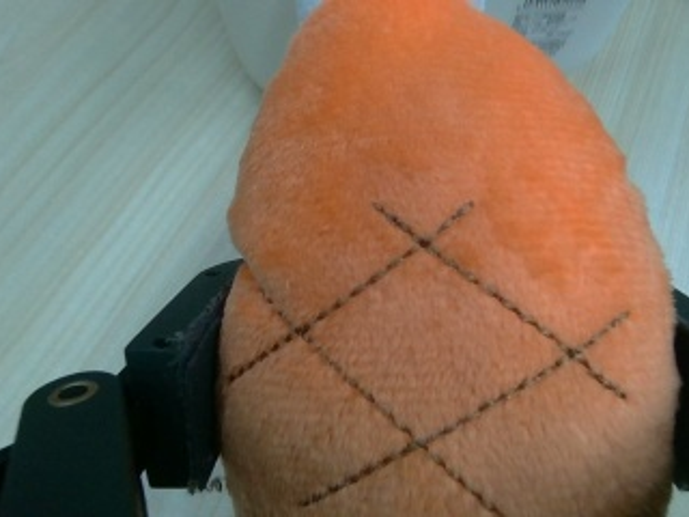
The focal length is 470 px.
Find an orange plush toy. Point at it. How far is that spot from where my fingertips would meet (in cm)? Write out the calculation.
Where the fingertips would meet: at (421, 285), depth ≈ 11.2 cm
Orange plush toy: at (451, 382), depth ≈ 5.9 cm
Ahead = object depth − fingertip depth = 5.9 − 11.2 = -5.3 cm
Right of the fingertips ≈ -0.1 cm
Down from the fingertips ≈ 0.9 cm
Distance = √(ahead² + right² + down²) = √((-5.3)² + (-0.1)² + 0.9²) = 5.4 cm
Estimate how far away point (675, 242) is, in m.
0.198
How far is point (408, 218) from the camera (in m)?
0.063
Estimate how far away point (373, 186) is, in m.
0.064
